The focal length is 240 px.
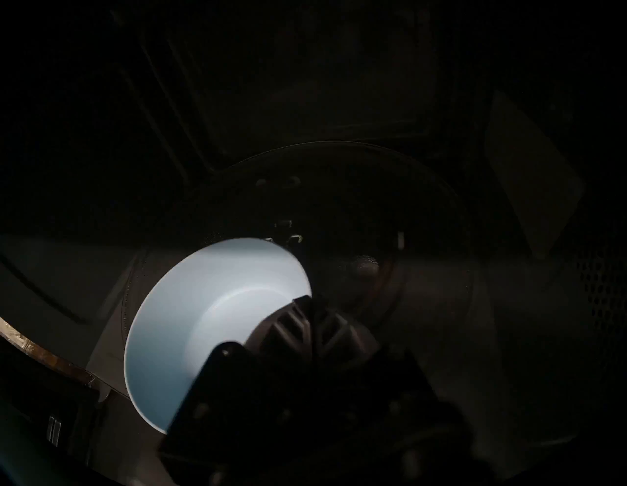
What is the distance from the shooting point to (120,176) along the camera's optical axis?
23.8 cm

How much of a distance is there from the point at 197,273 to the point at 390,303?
13.5 cm

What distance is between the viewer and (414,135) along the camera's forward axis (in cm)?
28.8

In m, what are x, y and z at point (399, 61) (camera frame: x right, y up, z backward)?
(0.101, 0.199, -0.245)

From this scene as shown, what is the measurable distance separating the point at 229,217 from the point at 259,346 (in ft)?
0.709

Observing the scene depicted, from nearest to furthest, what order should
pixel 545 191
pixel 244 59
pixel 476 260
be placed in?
pixel 545 191 → pixel 476 260 → pixel 244 59

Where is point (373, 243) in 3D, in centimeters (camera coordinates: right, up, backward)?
(5.4, -0.5, -20.3)

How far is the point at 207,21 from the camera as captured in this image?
231 millimetres

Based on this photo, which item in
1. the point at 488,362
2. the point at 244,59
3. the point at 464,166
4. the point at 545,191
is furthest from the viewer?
the point at 244,59

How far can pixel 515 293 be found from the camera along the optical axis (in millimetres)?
120

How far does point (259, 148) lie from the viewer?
14.01 inches

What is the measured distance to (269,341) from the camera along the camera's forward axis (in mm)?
82

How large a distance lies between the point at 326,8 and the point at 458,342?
0.327m

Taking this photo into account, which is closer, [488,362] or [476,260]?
[488,362]

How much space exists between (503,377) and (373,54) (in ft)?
1.052

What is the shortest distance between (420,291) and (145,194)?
31.5 cm

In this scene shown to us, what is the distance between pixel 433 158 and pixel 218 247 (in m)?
0.250

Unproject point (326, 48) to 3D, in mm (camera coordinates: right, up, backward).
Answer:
(18, 215, -249)

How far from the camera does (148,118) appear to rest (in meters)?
0.265

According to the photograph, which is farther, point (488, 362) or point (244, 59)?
point (244, 59)

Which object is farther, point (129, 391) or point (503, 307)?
point (503, 307)

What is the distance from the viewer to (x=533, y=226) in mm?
105

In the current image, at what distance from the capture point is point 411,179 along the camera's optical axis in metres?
0.237
